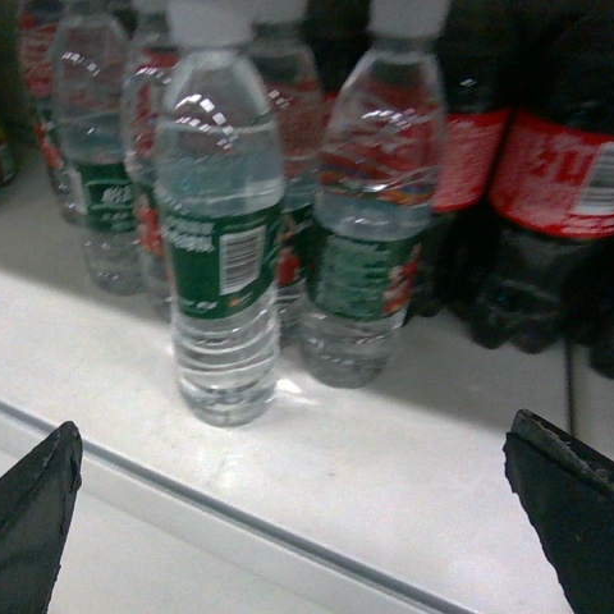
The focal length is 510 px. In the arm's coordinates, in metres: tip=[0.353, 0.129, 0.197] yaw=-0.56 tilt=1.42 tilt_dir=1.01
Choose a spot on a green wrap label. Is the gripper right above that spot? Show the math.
Green wrap label: at (223, 256)
Where the gripper would land: below the image
Gap right in the image ≈ -0.019 m
Gap up in the image ≈ 0.128 m
Image right, in the arm's axes = (cos(yaw), sin(yaw)) = (cos(-0.56), sin(-0.56)) = (0.847, -0.531)
Image up, in the arm's axes = (-sin(yaw), cos(yaw)) = (0.531, 0.847)
Move = gap right × image right + gap up × image up = -0.019 × (0.847, -0.531) + 0.128 × (0.531, 0.847) = (0.052, 0.119) m
New position = tip + move = (0.353, 0.129) + (0.052, 0.119) = (0.405, 0.248) m
Length of the move = √(0.052² + 0.119²) = 0.130 m
Lined up (within 0.02 m)? 0.130 ≥ 0.02, so no
